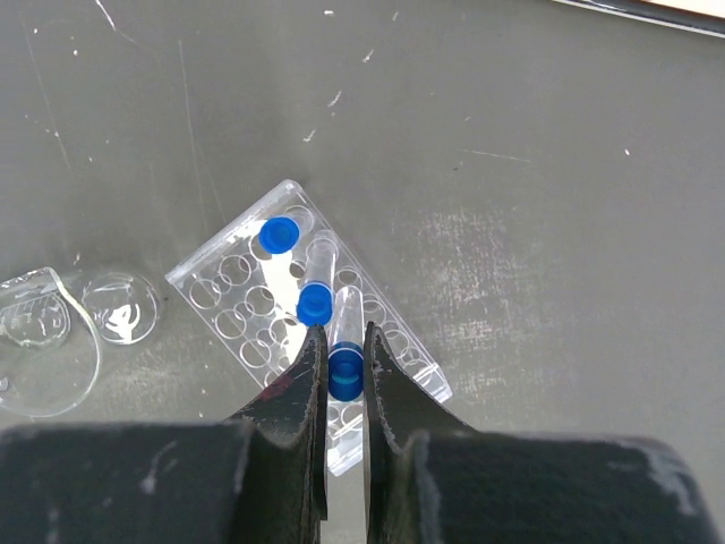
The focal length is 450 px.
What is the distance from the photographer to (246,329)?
0.819 ft

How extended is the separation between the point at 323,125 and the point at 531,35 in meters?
0.116

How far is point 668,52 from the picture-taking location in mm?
227

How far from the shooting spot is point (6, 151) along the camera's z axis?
9.12 inches

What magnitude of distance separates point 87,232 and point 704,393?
0.366 meters

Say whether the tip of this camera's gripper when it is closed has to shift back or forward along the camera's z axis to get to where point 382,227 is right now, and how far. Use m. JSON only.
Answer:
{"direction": "forward", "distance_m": 0.092}

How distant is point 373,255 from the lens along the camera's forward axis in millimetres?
244

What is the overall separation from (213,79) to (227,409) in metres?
0.182

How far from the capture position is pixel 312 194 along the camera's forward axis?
238 millimetres

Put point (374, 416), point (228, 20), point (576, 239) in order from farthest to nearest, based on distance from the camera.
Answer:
1. point (576, 239)
2. point (228, 20)
3. point (374, 416)

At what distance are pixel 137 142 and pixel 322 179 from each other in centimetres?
9.9

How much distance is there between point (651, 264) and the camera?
0.811ft

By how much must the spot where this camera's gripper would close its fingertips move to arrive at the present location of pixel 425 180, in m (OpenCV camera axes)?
(0.037, -0.071, 0.088)

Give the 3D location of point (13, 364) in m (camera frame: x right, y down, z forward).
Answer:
(-0.200, 0.051, 0.251)

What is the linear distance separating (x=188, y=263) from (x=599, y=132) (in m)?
0.233

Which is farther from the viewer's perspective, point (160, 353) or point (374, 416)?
point (160, 353)

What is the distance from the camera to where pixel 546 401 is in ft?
0.855

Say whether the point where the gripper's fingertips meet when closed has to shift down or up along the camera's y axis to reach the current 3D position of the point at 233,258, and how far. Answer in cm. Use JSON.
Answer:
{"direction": "up", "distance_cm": 2.9}

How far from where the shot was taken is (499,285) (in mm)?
248

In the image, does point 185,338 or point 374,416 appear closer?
point 374,416

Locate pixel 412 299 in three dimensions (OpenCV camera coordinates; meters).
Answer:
(0.028, 0.013, 0.249)

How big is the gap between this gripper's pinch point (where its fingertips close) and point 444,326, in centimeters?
11.5

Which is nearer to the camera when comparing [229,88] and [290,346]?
[229,88]

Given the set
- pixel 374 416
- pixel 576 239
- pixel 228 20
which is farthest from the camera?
pixel 576 239

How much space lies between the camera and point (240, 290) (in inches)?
9.66

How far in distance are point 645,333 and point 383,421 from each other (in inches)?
9.43

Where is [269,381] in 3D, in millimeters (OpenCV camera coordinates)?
(-54, 61, 255)
